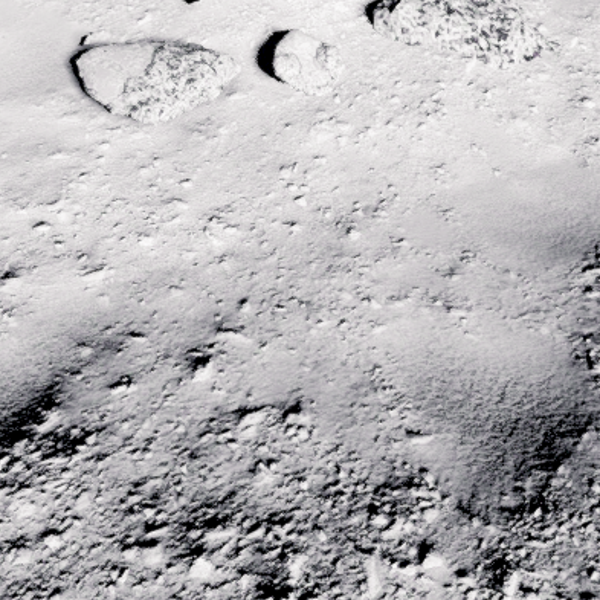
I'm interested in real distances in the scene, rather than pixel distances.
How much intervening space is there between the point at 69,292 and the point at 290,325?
124cm

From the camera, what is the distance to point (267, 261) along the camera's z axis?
2840 millimetres

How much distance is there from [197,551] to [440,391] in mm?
1251

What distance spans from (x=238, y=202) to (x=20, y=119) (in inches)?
72.0

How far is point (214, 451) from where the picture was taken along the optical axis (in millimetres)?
1919

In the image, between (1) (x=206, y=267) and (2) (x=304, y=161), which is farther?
(2) (x=304, y=161)

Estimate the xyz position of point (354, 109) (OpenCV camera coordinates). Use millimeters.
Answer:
(344, -1298, 3708)

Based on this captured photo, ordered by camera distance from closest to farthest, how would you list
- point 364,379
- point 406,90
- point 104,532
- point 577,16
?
point 104,532, point 364,379, point 406,90, point 577,16

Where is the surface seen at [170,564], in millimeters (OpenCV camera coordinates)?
(-457, 934, 1574)

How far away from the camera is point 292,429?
2.02 meters

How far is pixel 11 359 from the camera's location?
2.21 metres

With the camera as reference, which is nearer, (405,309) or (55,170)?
(405,309)

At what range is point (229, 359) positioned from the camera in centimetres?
229

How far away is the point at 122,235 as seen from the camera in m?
2.88

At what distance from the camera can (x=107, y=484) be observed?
1.77 meters

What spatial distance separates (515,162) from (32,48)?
3.76m

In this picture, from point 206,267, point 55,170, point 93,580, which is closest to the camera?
point 93,580

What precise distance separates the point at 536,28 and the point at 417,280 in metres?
2.76

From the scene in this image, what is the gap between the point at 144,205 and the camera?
307 centimetres

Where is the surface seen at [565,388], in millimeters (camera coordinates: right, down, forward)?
(1145, 410, 2316)

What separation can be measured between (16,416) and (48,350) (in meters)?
0.39

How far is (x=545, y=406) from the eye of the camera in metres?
2.23

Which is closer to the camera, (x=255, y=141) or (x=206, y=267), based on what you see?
(x=206, y=267)
